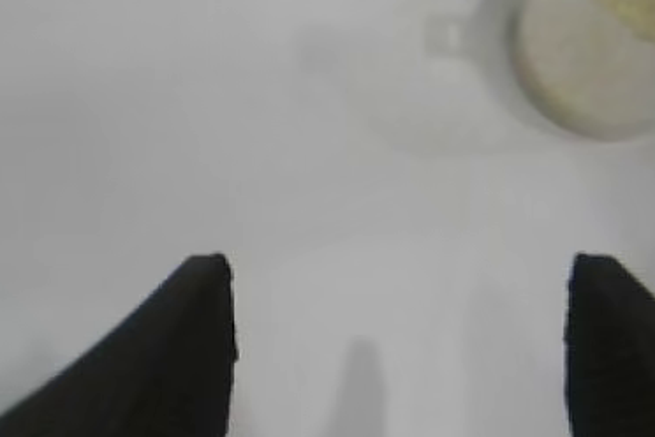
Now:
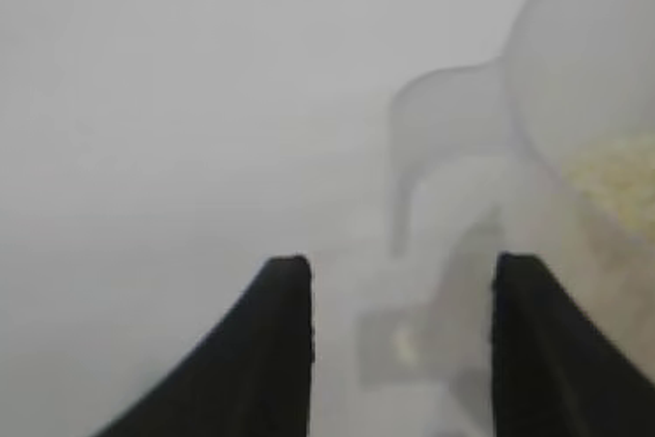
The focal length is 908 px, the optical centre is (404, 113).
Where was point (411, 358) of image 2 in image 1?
[454, 45]
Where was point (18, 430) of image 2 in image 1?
[224, 43]
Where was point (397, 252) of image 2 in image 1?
out of view
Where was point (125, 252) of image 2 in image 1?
out of view
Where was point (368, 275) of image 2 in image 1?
out of view
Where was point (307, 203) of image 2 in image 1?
out of view
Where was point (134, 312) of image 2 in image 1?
out of view
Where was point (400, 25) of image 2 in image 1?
out of view
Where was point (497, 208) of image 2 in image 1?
out of view
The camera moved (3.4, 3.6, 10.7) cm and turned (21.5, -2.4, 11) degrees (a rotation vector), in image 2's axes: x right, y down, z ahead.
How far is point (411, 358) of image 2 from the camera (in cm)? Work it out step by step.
Match in image 1: (454, 45)
Lens distortion: small
Without the rotation = (454, 45) rotated by (-21.5, 2.4, -11) degrees = (515, 380)
Shift in x = 515 - 411 = 104 px
Pixels from centre = 515 - 404 = 111 px
Depth = (focal length × move right - pixels from centre × move ahead) / shift = (908 × 3.4 - 111 × 10.7) / 104 = (3087.2 - 1187.7) / 104 = 1899.5 / 104 = 18.3 cm
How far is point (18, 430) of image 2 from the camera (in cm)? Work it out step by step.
Match in image 1: (224, 43)
Lens distortion: small
Without the rotation = (224, 43) rotated by (-21.5, 2.4, -11) degrees = (279, 424)
Shift in x = 279 - 18 = 261 px
Pixels from centre = 279 - 404 = -125 px
Depth = (focal length × move right - pixels from centre × move ahead) / shift = (908 × 3.4 - (-125) × 10.7) / 261 = (3087.2 - (-1337.5)) / 261 = 4424.7 / 261 = 17.0 cm
